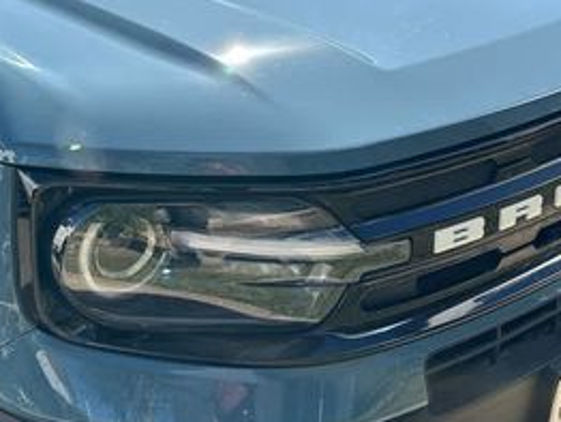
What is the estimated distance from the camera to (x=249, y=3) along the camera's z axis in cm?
212

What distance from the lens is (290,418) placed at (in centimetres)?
172

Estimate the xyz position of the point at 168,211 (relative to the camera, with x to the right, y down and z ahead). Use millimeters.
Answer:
(-175, 0, 1706)

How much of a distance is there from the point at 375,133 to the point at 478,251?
32 centimetres

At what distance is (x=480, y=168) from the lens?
1881 millimetres

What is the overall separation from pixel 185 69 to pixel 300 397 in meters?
0.56

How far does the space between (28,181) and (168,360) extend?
353mm

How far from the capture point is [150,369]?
5.62ft

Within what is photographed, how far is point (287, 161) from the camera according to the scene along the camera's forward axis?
5.53 ft

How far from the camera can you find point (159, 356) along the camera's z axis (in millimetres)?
1725

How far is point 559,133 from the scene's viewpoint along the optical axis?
200cm

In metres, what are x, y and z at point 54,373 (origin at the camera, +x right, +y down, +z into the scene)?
(-0.35, 0.25, 1.72)

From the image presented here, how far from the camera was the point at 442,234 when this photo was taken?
6.02 feet

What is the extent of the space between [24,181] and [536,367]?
946mm

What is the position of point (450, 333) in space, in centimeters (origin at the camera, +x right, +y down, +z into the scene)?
(28, 20, 189)

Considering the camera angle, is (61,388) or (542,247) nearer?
(61,388)

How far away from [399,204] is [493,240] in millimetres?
226

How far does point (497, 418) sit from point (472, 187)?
0.40 m

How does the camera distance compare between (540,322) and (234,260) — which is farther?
(540,322)

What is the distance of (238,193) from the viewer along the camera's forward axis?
5.57 ft
